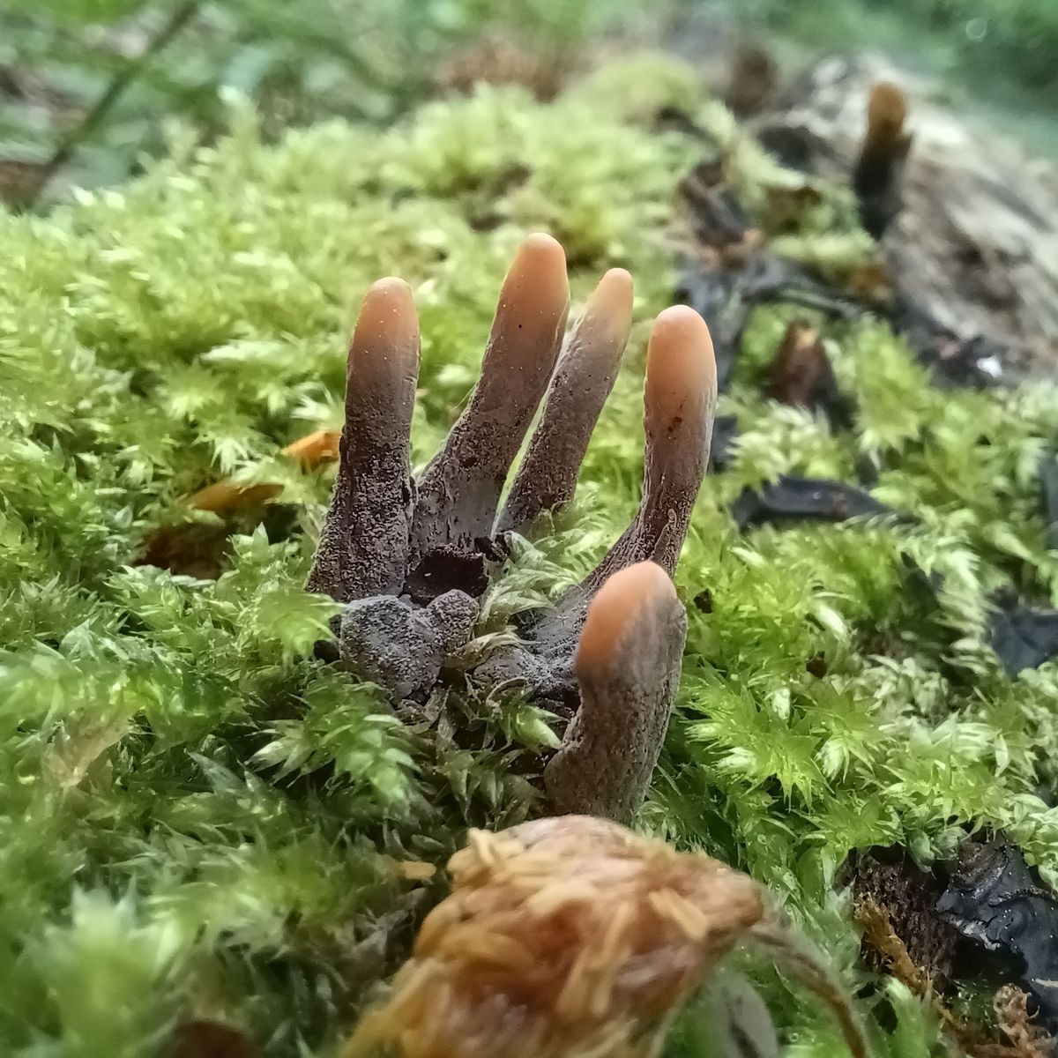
The true width of the emerging fungus tip located at (571, 406) is 0.2 inches.
The distance between the lens and the finger-like fruiting body located at (496, 406) is 6.4 inches.
The longest measurement of the finger-like fruiting body located at (496, 406) is around 1.5 inches.
Along its longest axis, the emerging fungus tip located at (571, 406) measures 1.2 inches.
